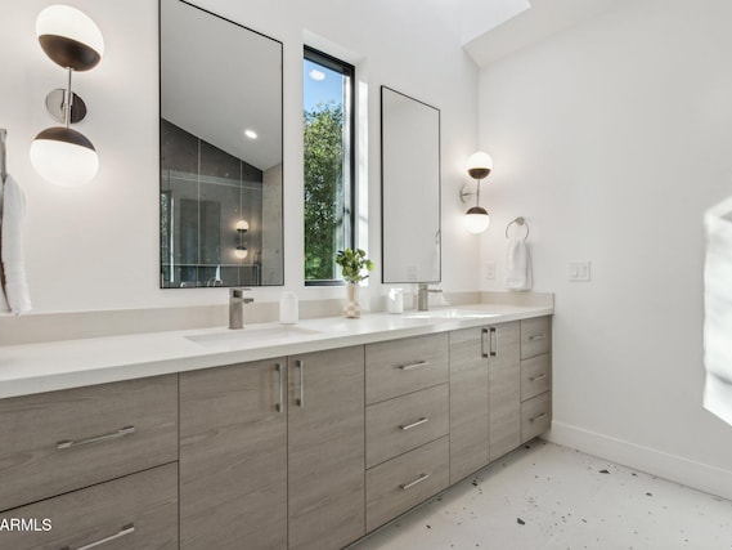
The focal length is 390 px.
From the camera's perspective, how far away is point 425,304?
2.36 m

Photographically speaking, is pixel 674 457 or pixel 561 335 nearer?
pixel 674 457

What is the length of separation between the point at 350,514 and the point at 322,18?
2274mm

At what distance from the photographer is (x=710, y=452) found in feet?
6.26

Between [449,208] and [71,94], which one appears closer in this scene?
[71,94]

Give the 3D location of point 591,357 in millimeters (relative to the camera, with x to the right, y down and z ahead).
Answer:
(1353, 494, 2336)

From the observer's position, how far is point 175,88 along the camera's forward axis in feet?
5.19

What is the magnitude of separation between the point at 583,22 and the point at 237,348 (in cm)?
272

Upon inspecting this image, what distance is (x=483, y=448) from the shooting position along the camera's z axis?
6.56 ft

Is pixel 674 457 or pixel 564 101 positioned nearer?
pixel 674 457

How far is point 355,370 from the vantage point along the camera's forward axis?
1443mm

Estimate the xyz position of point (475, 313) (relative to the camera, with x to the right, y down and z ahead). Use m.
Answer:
(0.62, 0.22, 2.19)

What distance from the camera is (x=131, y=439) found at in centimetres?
99

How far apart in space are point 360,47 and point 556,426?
101 inches

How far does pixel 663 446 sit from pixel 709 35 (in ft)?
6.87

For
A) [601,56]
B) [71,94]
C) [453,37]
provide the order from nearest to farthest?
[71,94]
[601,56]
[453,37]

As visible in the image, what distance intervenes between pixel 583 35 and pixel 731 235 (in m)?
1.43

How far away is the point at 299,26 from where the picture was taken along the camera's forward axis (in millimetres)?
1932

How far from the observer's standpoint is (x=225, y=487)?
1129mm

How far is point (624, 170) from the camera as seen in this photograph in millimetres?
2184

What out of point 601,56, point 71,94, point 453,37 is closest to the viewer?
point 71,94

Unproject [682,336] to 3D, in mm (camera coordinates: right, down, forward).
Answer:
(1628, 317, 1994)

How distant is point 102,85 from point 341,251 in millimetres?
1251
